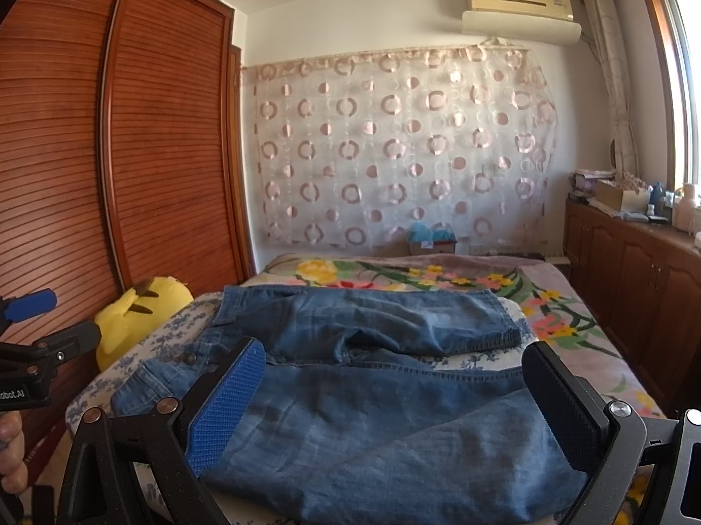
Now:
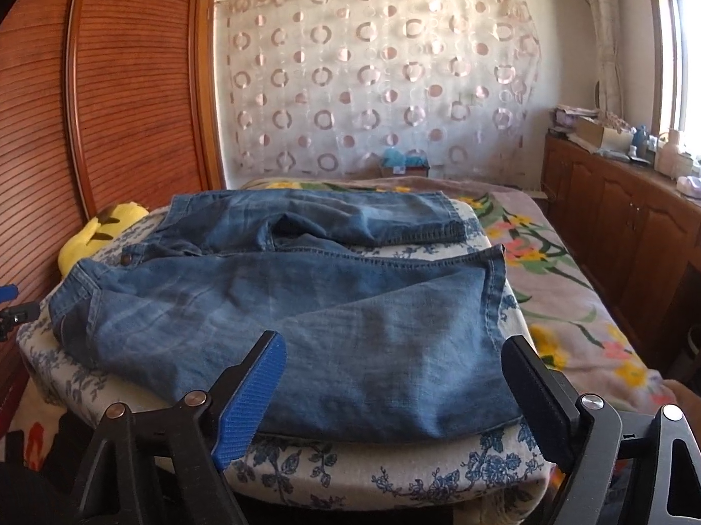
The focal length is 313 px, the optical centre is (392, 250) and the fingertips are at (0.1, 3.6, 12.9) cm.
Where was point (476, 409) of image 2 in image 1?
[553, 498]
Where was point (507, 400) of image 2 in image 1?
[575, 488]
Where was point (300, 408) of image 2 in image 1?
[423, 516]
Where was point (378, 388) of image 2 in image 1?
[483, 493]
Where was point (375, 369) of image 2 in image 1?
[477, 479]
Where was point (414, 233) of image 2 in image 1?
[477, 343]
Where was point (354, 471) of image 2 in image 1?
out of view
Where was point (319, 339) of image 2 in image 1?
[427, 459]
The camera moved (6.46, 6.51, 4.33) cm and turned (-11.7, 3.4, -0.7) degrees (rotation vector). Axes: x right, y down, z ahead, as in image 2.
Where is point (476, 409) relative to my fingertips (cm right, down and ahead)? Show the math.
In image 1: (553, 498)
Lens distortion: too large to triangulate
Estimated depth ≈ 16.4 cm
Right of the camera ≈ 5.0 cm
Down from the camera ≈ 9.5 cm
Offset = (right, down, depth) - fingertips = (5.0, 9.5, 16.4) - (0.1, 3.6, 12.9) = (4.9, 5.9, 3.5) cm
Would the fingertips close on that exact spot? no
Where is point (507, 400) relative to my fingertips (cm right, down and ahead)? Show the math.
In image 1: (575, 488)
Lens distortion: too large to triangulate
Estimated depth ≈ 16.6 cm
Right of the camera ≈ 7.0 cm
Down from the camera ≈ 9.2 cm
Offset = (right, down, depth) - fingertips = (7.0, 9.2, 16.6) - (0.1, 3.6, 12.9) = (6.9, 5.6, 3.7) cm
Would the fingertips close on that exact spot? no
